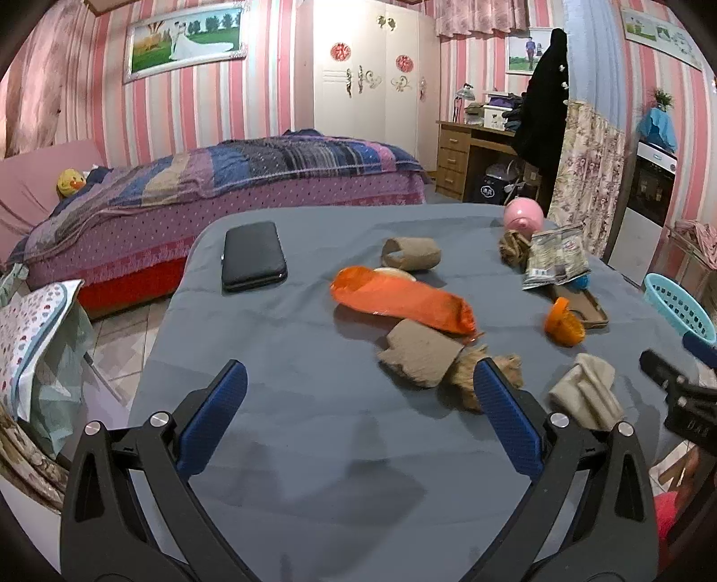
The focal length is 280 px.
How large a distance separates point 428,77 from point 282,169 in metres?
2.606

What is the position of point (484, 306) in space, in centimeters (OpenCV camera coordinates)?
(13.8, 2.4, 28.2)

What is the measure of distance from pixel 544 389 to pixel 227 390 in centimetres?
23.6

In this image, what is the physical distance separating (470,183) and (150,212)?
243.0 centimetres

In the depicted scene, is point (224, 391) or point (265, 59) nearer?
point (224, 391)

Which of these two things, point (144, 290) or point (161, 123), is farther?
point (161, 123)

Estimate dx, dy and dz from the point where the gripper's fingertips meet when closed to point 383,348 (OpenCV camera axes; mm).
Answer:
(22, 20, 106)

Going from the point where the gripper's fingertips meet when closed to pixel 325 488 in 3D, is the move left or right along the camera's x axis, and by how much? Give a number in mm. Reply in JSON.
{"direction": "left", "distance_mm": 20}

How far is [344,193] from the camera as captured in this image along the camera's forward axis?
1205mm

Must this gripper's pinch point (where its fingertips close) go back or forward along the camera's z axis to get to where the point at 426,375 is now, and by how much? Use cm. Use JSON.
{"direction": "forward", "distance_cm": 5.7}

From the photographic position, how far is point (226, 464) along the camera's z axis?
0.140 m

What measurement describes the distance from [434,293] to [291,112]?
10.217ft

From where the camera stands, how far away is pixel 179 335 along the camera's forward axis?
0.236 metres

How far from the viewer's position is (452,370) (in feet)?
0.653

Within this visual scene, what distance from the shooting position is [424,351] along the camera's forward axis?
0.657 feet

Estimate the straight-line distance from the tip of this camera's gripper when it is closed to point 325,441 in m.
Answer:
0.081

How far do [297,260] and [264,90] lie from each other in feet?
9.699

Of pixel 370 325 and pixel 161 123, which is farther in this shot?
pixel 161 123

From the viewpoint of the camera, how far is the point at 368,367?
21.8 centimetres

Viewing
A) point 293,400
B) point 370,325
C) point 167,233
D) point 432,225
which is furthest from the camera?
point 167,233

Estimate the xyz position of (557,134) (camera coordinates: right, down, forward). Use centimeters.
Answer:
(126.2, -95.2, 121.7)

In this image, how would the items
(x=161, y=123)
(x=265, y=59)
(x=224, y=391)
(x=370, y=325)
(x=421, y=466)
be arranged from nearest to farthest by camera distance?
1. (x=224, y=391)
2. (x=421, y=466)
3. (x=370, y=325)
4. (x=161, y=123)
5. (x=265, y=59)

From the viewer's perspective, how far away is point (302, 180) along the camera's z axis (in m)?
1.081

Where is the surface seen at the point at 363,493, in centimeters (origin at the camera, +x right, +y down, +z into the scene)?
(0.3, 12.7, 13.4)

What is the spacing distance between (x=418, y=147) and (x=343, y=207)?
2846 mm

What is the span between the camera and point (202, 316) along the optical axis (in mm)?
261

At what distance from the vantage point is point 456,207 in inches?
20.53
